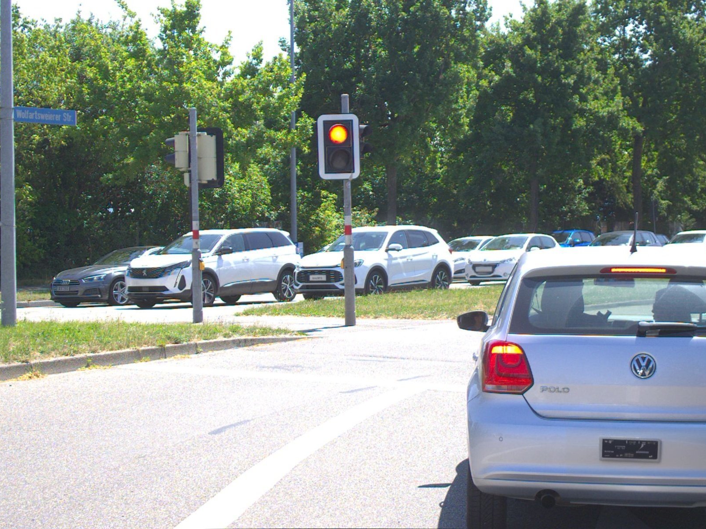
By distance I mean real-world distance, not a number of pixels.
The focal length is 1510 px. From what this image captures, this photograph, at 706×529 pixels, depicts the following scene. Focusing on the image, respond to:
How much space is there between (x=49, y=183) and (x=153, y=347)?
96.5 ft

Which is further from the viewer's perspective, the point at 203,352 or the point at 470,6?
the point at 470,6

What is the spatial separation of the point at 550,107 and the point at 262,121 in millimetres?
18059

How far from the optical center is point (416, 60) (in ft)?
156

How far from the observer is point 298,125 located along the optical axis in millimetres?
49045

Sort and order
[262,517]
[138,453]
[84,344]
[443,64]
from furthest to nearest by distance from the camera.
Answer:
[443,64] → [84,344] → [138,453] → [262,517]

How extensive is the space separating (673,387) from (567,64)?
165 ft

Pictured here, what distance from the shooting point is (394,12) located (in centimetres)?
4777

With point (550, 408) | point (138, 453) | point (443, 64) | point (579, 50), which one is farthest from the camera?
point (579, 50)

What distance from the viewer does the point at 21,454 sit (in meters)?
10.4

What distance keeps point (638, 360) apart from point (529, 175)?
56.8 m

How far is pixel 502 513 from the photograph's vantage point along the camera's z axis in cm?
722

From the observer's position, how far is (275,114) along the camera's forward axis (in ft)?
137

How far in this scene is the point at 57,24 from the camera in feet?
150

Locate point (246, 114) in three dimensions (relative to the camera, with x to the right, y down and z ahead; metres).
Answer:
(-2.99, -4.20, 42.48)

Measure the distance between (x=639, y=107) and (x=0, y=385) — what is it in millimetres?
52176

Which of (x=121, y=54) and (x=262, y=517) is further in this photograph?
(x=121, y=54)

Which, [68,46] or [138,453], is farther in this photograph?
[68,46]

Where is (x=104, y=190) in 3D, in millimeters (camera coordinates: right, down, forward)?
(-7848, -2336, 47574)

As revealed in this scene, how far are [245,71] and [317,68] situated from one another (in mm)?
6470

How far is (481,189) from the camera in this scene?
5695cm

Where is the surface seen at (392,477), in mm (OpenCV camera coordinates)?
(252, 1335, 9560)

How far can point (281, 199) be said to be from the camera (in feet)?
174
